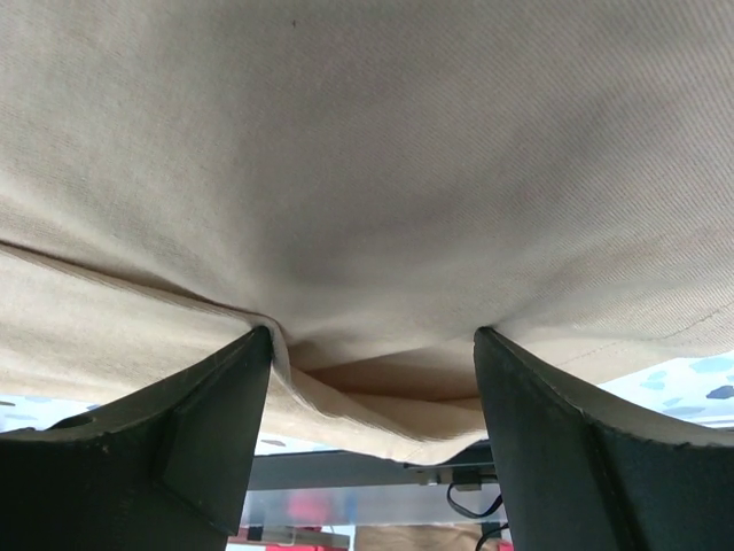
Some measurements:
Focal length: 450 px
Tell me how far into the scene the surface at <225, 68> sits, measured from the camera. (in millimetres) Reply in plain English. From the lens, the surface at <225, 68> is about 71 millimetres away.
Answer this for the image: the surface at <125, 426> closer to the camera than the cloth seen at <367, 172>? Yes
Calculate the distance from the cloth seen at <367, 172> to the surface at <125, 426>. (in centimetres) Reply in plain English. As the crow flies, the cloth seen at <367, 172> to the surface at <125, 426> is 6.1 centimetres.
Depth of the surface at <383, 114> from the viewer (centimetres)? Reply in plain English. From where the picture was taken, the surface at <383, 114> is about 7.8 centimetres away.
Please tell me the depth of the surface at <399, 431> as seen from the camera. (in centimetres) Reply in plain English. The surface at <399, 431> lies at roughly 17.8 centimetres from the camera.
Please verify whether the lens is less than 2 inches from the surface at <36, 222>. No
